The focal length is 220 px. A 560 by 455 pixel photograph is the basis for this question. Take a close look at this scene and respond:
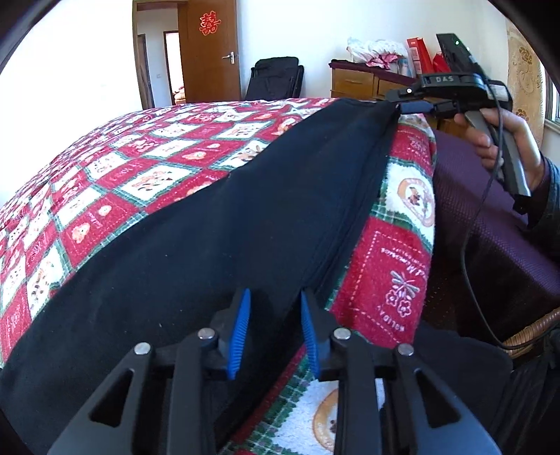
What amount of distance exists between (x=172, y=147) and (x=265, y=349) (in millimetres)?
371

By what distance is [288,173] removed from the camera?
0.608 ft

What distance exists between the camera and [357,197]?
0.171m

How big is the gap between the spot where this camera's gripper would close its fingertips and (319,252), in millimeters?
40

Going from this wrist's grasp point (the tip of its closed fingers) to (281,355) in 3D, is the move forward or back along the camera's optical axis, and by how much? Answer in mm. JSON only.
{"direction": "back", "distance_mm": 27}

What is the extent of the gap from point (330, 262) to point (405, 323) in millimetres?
72

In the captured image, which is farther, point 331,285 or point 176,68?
point 176,68

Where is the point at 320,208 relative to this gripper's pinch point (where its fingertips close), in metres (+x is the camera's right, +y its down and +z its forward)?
(0.036, -0.058, 0.027)

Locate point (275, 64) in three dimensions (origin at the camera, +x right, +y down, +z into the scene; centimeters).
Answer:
(2.5, -179.1, 167.2)

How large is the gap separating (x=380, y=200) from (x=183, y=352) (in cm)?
18.2

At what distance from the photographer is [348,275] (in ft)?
0.451

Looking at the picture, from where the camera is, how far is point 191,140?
1.145ft

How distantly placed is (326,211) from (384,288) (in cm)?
7.1

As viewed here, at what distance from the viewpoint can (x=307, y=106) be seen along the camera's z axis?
0.408 meters

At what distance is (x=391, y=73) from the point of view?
91.4cm

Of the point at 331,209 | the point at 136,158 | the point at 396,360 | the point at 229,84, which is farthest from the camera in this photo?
the point at 229,84

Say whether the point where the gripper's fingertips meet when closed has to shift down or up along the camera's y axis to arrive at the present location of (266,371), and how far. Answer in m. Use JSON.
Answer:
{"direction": "down", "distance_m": 0.035}

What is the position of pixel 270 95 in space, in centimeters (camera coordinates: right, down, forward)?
(-3.5, -144.0, 179.9)

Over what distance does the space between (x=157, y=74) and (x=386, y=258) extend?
470.3cm

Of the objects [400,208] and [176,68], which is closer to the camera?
[400,208]

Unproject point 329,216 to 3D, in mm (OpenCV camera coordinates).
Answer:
(41, -16, 154)

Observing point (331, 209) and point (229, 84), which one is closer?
point (331, 209)

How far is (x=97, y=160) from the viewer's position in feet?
1.144

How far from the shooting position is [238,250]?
0.138 metres

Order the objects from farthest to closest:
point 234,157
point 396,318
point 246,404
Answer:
point 234,157, point 396,318, point 246,404

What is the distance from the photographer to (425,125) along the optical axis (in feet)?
0.786

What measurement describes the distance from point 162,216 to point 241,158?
5.26 inches
